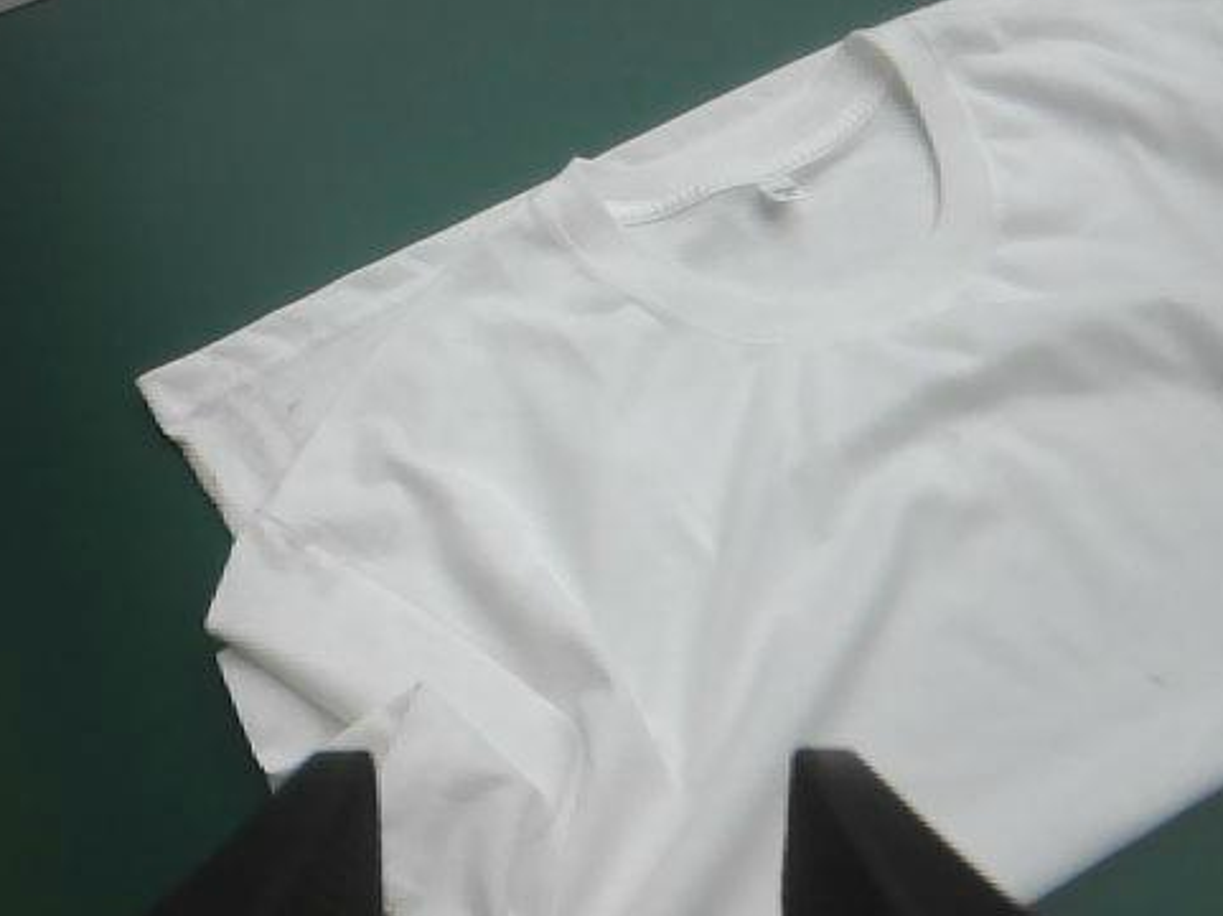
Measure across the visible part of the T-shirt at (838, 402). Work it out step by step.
True size ~ 32.9 cm
Opposite edges: (692, 114), (1077, 871)
Apparent size = sqrt((1077 - 692)**2 + (871 - 114)**2) = 849 px
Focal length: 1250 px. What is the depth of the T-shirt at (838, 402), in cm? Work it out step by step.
Depth = focal length * true size / apparent size = 1250 * 32.9 / 849 = 48.4 cm
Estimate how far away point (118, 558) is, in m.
0.447
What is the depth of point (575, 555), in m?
0.444
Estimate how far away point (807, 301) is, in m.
0.492
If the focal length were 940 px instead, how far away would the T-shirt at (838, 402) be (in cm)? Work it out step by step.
Depth = focal length * true size / apparent size = 940 * 32.9 / 849 = 36.4 cm
